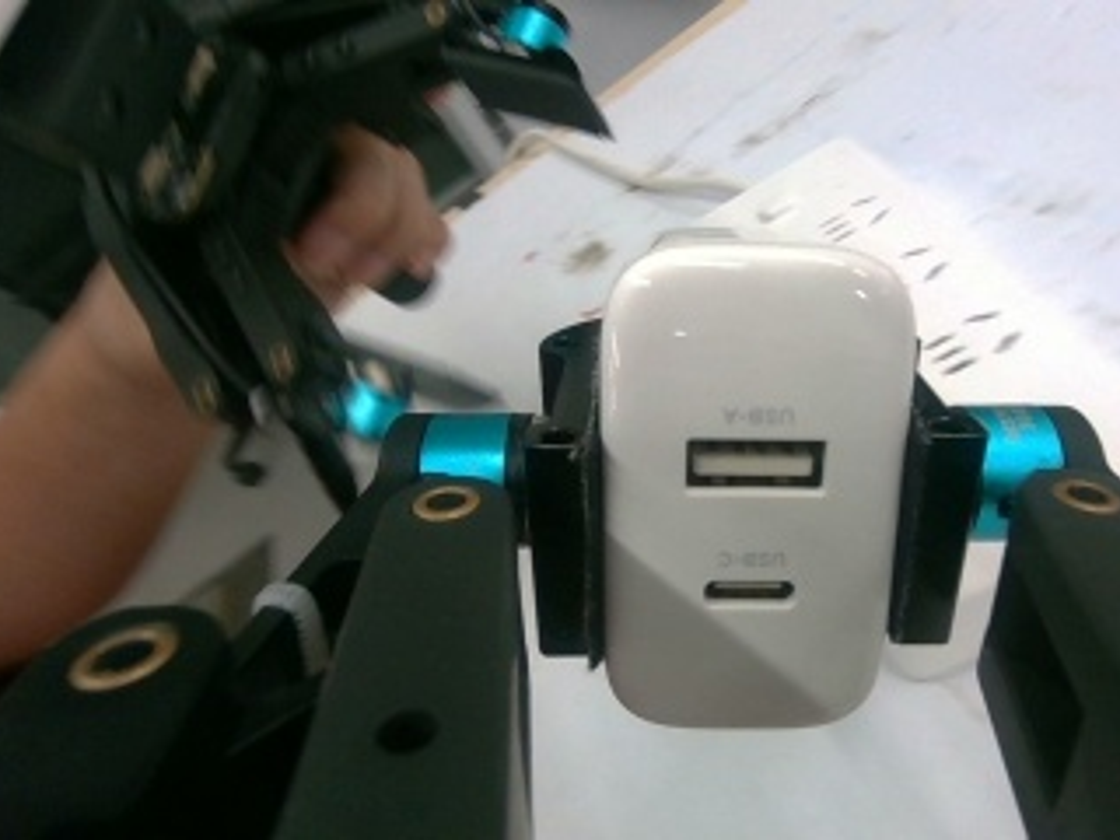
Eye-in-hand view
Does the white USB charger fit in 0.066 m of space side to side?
Yes.
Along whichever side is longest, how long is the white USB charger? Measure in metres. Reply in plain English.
The span of the white USB charger along its longest direction is 0.06 m.
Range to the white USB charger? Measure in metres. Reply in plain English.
Looking through the camera, the white USB charger is about 0.09 m away.
